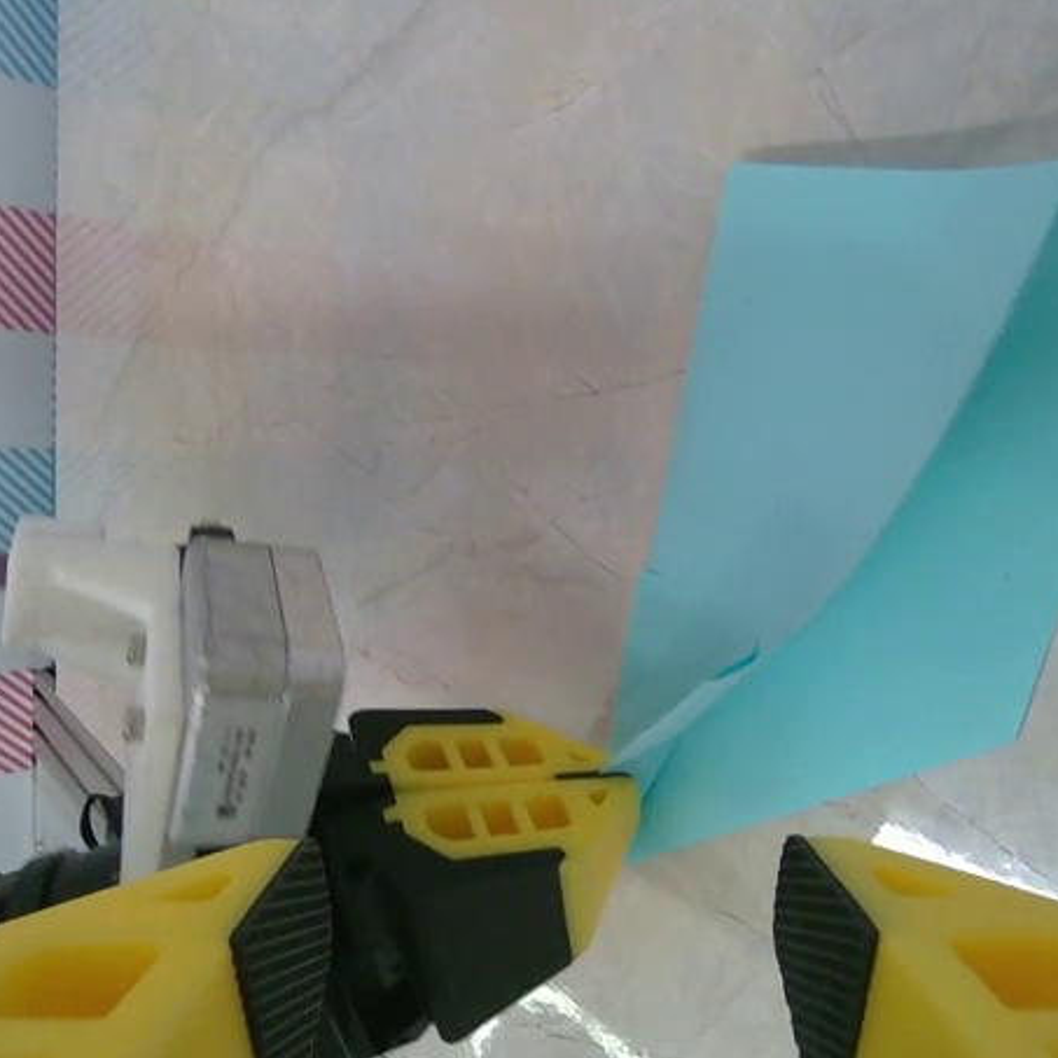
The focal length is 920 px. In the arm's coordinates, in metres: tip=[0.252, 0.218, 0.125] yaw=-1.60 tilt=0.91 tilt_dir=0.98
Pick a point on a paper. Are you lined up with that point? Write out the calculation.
Paper: pixel (907, 673)
Where the gripper would land, going straight down: (1011, 712)
Error right in the image ≈ -0.020 m
Error up in the image ≈ 0.004 m
Image right, in the arm's axes = (cos(yaw), sin(yaw)) = (cos(-1.60), sin(-1.60)) = (-0.029, -1.000)
Image up, in the arm's axes = (-sin(yaw), cos(yaw)) = (1.000, -0.029)
Move = error right · image right + error up · image up = -0.020 · (-0.029, -1.000) + 0.004 · (1.000, -0.029) = (0.005, 0.020) m
New position = tip + move = (0.252, 0.218) + (0.005, 0.020) = (0.257, 0.238) m
Length of the move = √(0.005² + 0.020²) = 0.021 m
Lined up (within 0.02 m)? 0.021 ≥ 0.02, so no
